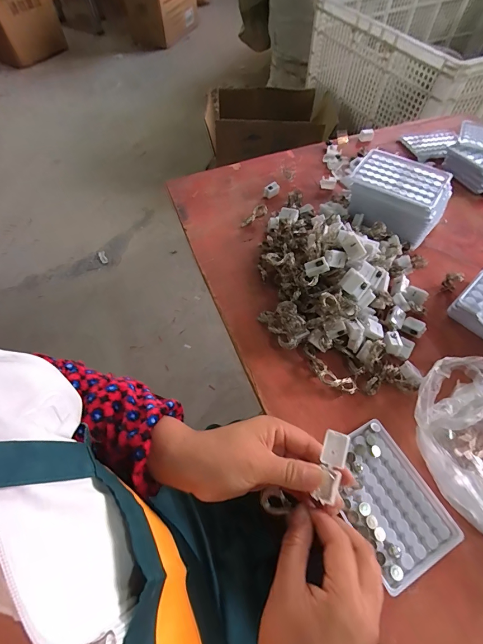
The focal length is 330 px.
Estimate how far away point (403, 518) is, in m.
0.327
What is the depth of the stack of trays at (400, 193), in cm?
52.5
